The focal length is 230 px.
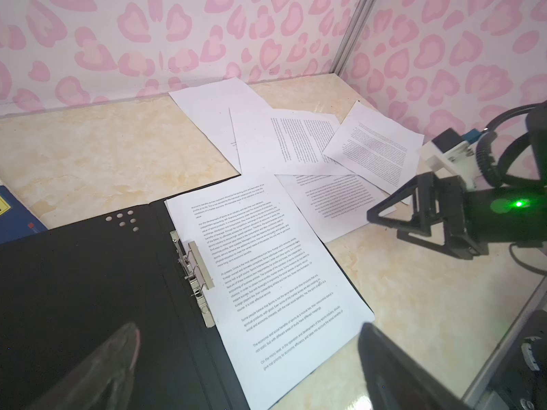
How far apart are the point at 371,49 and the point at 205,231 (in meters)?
0.76

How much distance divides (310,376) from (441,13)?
800 millimetres

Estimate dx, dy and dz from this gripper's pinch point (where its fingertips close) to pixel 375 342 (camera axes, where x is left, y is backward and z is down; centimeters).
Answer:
(-4.8, 0.6, -0.5)

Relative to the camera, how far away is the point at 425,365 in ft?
1.14

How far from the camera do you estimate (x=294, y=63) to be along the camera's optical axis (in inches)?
28.56

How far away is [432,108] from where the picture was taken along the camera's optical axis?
0.69 metres

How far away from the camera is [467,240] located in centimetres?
27.5

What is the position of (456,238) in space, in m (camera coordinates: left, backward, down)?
(-0.215, -0.302, 0.037)

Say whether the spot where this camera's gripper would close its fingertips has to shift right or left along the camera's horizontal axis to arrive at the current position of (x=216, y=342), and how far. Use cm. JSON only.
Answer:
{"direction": "left", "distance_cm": 5.9}

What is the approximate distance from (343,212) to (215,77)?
461mm

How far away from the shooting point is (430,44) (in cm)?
64.7

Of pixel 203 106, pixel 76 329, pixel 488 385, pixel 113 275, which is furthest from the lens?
pixel 203 106

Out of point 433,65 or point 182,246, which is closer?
point 182,246

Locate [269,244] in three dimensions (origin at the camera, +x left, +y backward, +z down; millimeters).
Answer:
(8, -374, 60)

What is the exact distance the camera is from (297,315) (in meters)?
0.33

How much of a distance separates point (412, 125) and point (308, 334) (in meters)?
0.67

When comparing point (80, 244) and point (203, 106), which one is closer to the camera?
point (80, 244)

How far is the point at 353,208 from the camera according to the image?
0.48 meters

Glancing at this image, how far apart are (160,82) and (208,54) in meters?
0.14

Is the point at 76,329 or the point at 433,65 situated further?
the point at 433,65

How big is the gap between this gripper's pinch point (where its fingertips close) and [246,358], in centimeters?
22.6

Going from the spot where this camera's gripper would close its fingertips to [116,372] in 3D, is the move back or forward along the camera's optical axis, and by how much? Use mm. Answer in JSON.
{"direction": "back", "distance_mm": 20}

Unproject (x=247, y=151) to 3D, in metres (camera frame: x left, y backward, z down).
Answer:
(0.059, -0.481, -0.105)

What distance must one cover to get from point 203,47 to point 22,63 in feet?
1.14

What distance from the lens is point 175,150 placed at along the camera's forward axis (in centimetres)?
43.3

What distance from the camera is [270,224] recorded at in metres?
0.40

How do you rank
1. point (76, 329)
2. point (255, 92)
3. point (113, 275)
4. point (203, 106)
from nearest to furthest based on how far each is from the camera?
1. point (76, 329)
2. point (113, 275)
3. point (203, 106)
4. point (255, 92)
